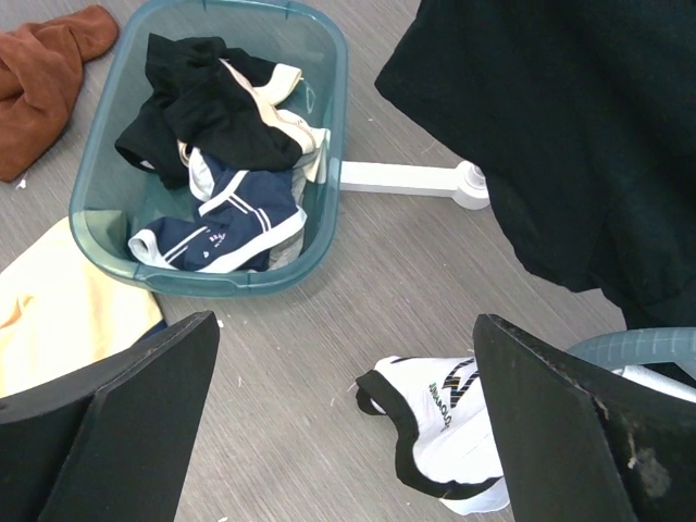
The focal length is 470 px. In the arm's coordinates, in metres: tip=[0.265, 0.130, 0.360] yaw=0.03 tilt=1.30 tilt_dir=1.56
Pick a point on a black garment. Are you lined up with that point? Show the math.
Black garment: at (670, 238)
Where the gripper would land if lowered straight down: (300, 428)
Gap right in the picture ≈ 0.149 m
Gap up in the picture ≈ 0.051 m
Picture right, in the arm's axes = (cos(yaw), sin(yaw)) = (cos(0.03), sin(0.03)) = (1.000, 0.030)
Picture up, in the arm's axes = (-sin(yaw), cos(yaw)) = (-0.030, 1.000)
Move = gap right * picture right + gap up * picture up = 0.149 * (1.000, 0.030) + 0.051 * (-0.030, 1.000) = (0.147, 0.055) m
Goal = tip + move = (0.265, 0.130) + (0.147, 0.055) = (0.412, 0.185) m
Length of the move = sqrt(0.147^2 + 0.055^2) = 0.157 m
Lined up (within 0.02 m)? 0.157 >= 0.02, so no
